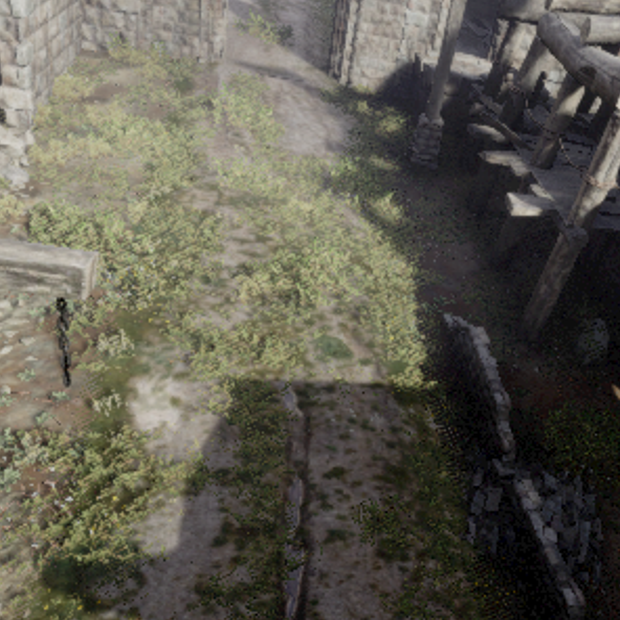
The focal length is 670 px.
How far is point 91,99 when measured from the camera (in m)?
16.9

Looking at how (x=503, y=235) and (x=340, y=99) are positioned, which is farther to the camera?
(x=340, y=99)

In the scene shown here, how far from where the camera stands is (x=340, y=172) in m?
15.2

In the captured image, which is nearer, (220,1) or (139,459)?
(139,459)

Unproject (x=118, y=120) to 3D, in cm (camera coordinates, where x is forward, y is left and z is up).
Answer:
(1579, 395, 404)

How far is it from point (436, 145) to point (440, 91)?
1.24 m

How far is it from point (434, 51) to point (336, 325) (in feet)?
40.0

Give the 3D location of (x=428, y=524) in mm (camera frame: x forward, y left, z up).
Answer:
(8099, -1508, -2696)

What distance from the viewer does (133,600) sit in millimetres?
7019

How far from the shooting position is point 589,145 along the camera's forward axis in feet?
45.7

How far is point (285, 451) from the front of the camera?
888 centimetres

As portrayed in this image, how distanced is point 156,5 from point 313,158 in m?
6.74

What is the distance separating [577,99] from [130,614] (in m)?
10.3

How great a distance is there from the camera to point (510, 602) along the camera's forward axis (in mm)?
7245

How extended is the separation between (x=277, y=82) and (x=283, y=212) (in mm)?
7141

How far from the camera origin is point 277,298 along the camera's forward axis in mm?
11574

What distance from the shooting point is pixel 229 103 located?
54.8ft

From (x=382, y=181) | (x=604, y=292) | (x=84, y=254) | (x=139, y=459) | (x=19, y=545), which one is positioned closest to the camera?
(x=84, y=254)

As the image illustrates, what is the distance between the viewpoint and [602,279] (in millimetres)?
13110

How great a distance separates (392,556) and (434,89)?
11.6 meters

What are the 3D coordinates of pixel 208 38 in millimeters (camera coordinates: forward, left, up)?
(19462, 2526, 7272)

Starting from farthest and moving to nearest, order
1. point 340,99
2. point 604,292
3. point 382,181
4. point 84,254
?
point 340,99 > point 382,181 > point 604,292 > point 84,254

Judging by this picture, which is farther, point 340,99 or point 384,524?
point 340,99
